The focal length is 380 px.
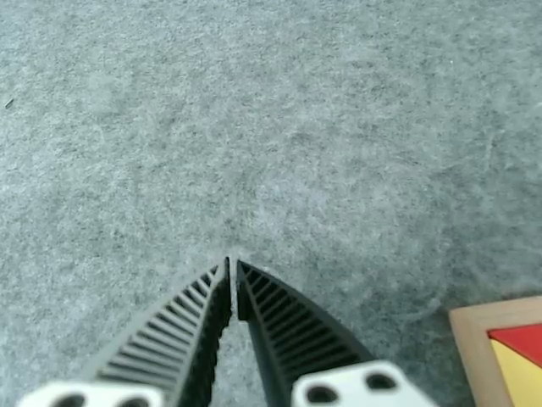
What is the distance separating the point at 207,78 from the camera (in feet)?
0.746

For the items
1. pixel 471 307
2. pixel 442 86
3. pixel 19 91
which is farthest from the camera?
pixel 19 91

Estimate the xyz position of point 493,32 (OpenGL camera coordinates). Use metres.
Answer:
(0.111, 0.087, -0.190)

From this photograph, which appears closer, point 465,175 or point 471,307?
point 471,307

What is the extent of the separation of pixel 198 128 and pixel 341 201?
9.2 cm

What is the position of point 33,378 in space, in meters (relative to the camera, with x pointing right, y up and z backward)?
(-0.109, -0.078, -0.175)

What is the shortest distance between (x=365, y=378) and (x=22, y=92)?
0.292m

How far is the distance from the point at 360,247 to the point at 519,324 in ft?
0.201

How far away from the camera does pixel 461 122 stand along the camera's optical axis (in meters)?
0.175

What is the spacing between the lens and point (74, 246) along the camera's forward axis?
19.9 cm

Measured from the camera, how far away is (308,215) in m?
0.174

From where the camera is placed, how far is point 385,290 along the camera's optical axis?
0.153 meters

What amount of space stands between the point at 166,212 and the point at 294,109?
0.085 meters

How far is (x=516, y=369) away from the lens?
127 millimetres

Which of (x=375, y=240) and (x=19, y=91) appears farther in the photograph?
(x=19, y=91)

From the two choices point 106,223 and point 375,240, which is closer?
point 375,240

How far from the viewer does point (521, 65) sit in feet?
0.587

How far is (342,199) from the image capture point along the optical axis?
0.173 meters

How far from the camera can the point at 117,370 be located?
0.257 ft

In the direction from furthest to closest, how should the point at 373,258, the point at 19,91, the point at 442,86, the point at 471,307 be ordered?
the point at 19,91, the point at 442,86, the point at 373,258, the point at 471,307

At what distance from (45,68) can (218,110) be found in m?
0.147

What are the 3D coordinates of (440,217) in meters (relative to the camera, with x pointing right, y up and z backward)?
(0.071, -0.004, -0.159)

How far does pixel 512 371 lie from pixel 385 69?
0.146 meters
